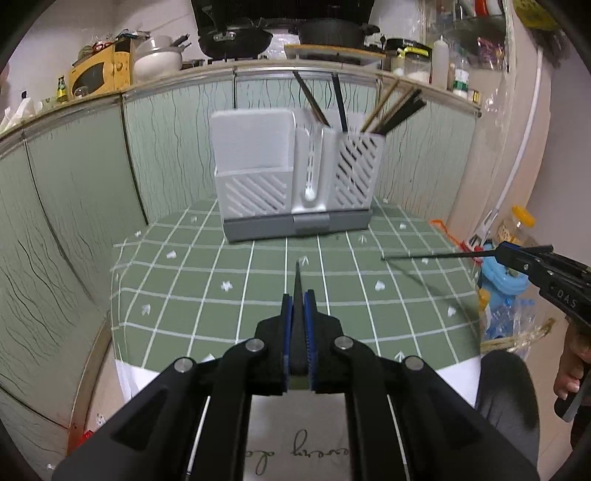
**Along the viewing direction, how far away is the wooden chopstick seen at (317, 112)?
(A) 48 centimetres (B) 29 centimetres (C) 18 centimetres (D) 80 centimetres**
B

